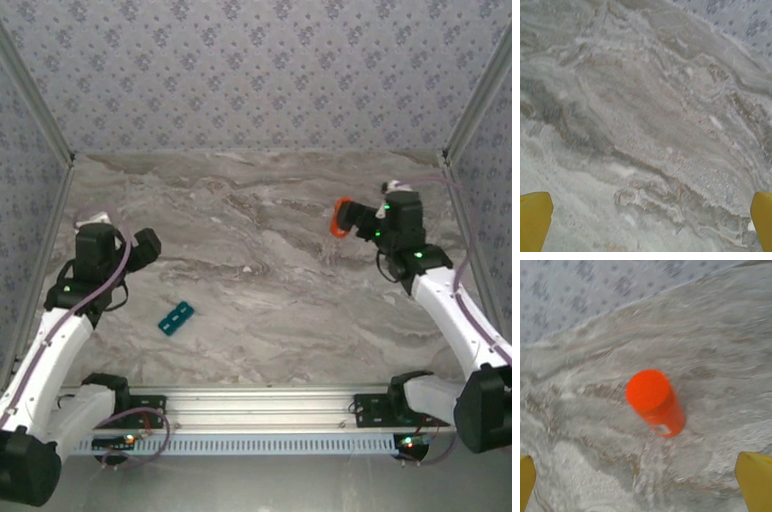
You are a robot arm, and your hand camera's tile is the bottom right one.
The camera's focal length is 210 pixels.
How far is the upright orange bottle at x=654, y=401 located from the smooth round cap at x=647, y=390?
1.6 cm.
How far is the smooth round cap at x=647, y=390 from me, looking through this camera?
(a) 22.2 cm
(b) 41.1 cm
(a) 22.2 cm
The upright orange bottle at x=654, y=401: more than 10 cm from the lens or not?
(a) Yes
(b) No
(a) Yes
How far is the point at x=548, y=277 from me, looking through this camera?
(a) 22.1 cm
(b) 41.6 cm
(b) 41.6 cm
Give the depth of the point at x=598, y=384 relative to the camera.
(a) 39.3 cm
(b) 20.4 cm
(a) 39.3 cm
